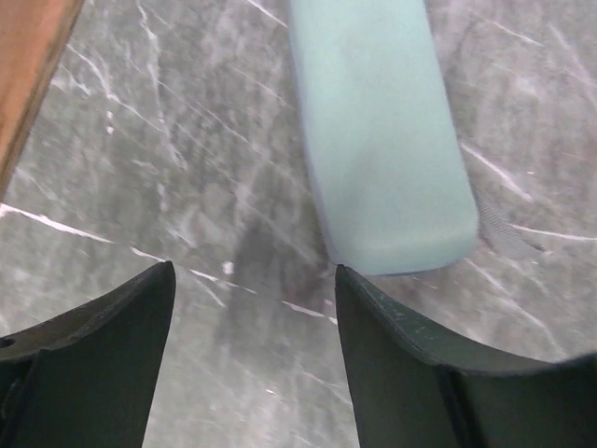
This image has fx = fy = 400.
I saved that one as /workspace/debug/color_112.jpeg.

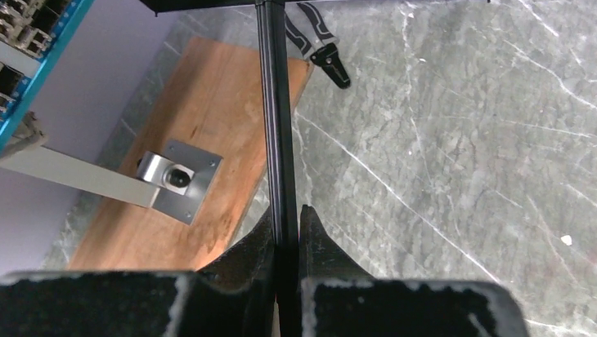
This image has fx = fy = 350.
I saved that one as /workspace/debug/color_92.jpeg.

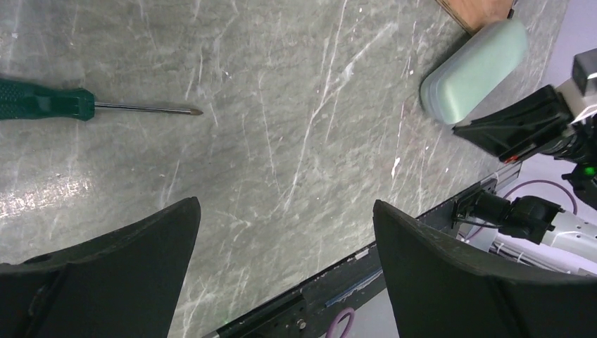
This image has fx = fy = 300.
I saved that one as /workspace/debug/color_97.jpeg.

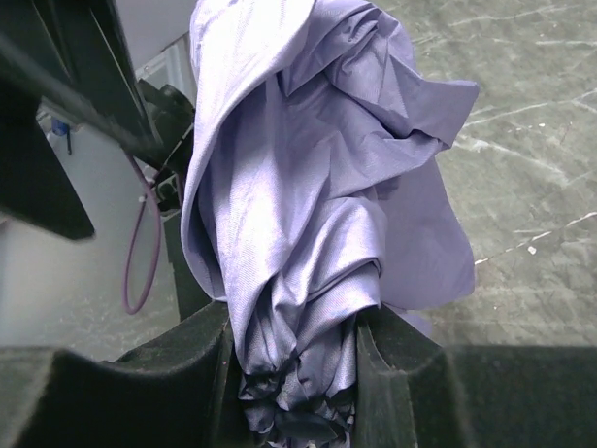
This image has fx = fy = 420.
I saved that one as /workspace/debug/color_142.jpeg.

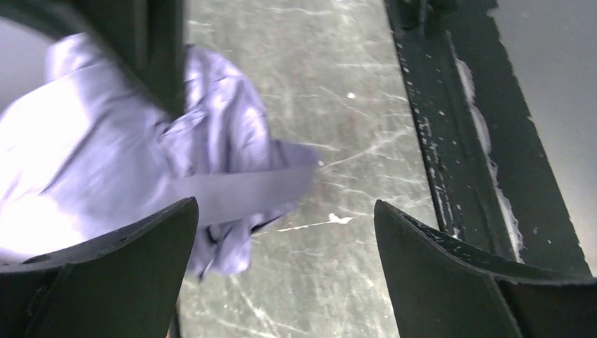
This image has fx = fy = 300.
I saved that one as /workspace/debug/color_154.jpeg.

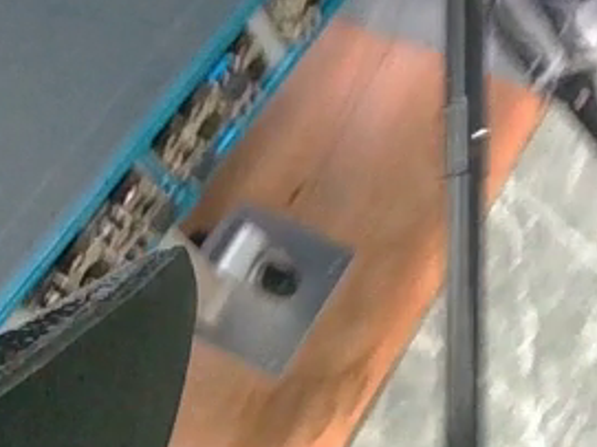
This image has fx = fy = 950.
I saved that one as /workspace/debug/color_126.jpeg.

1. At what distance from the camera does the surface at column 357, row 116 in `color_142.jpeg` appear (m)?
About 0.115 m from the camera.
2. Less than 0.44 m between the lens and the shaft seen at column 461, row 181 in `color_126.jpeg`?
Yes
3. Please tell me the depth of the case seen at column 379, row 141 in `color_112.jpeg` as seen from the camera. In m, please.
Estimated at 0.188 m.
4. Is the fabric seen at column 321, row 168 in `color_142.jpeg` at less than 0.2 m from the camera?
Yes
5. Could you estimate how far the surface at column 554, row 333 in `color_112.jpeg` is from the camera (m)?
Around 0.219 m.
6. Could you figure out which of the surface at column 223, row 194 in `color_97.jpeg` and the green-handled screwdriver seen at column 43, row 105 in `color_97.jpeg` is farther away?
The surface at column 223, row 194 in `color_97.jpeg` is further away.
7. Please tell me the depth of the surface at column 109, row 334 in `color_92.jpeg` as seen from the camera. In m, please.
0.031 m or so.
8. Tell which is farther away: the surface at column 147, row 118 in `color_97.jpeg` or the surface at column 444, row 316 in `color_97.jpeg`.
Looks like the surface at column 147, row 118 in `color_97.jpeg`.
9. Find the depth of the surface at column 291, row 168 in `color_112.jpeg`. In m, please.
Looks like 0.243 m.
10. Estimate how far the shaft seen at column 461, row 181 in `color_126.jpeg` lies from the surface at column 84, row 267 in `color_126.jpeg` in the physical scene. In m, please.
approx 0.193 m
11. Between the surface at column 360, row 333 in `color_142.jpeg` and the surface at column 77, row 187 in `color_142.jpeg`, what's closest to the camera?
Going with the surface at column 360, row 333 in `color_142.jpeg`.
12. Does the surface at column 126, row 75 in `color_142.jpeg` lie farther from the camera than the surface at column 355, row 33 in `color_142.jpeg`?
Yes
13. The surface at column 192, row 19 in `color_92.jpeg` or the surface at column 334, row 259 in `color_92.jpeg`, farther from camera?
The surface at column 192, row 19 in `color_92.jpeg` is further away.
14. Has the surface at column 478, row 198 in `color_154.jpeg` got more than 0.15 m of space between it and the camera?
Yes
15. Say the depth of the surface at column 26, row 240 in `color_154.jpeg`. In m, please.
The depth is 0.131 m.
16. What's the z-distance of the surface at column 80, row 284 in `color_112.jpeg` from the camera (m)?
0.240 m.
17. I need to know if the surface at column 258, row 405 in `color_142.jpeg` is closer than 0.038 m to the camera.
No
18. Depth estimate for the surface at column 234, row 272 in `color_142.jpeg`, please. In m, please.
0.091 m or so.
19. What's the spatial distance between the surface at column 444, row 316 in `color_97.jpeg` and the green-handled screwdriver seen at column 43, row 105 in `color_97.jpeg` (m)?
About 0.215 m, straight-line.
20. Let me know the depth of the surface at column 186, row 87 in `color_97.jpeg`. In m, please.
Somewhere near 0.230 m.
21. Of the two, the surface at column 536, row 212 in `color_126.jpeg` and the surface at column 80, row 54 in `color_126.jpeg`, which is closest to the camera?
The surface at column 80, row 54 in `color_126.jpeg` is closer.
